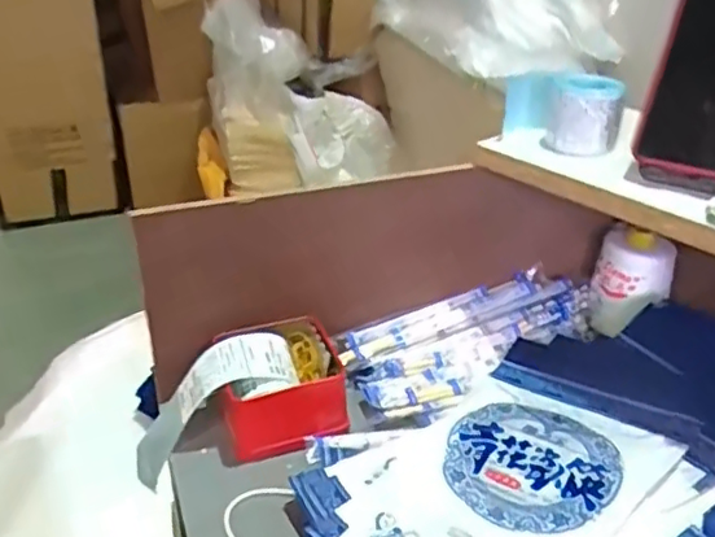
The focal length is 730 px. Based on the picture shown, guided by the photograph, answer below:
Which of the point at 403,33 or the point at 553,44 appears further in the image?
the point at 403,33

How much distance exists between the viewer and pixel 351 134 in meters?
1.59

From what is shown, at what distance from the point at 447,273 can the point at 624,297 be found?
172mm

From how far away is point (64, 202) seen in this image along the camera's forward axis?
2258 mm

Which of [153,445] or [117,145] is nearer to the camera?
[153,445]

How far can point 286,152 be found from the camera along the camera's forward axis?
1740mm

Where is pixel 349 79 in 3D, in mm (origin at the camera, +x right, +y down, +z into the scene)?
(-18, -402, 1547)

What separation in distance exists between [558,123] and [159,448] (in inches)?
17.01

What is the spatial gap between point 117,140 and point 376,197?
168.2 centimetres

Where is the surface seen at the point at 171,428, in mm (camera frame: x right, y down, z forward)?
(-154, 132, 600)

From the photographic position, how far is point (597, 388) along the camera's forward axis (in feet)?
2.07

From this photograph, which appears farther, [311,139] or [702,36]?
[311,139]

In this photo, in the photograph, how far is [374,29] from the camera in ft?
4.69

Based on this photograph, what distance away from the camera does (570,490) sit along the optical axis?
0.51m

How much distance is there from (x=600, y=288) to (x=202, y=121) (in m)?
1.54

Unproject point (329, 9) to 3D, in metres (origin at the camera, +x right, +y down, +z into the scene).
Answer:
(-0.060, -0.555, 1.560)

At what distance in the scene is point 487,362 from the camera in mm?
660

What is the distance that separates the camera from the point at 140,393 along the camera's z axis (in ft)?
2.92

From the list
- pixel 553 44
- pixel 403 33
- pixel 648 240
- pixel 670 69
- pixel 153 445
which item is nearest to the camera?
pixel 670 69

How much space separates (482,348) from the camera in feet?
2.20

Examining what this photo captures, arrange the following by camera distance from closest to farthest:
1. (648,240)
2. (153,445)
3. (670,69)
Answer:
1. (670,69)
2. (153,445)
3. (648,240)

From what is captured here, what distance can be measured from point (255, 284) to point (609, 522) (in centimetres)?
35.3

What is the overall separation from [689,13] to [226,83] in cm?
129.8
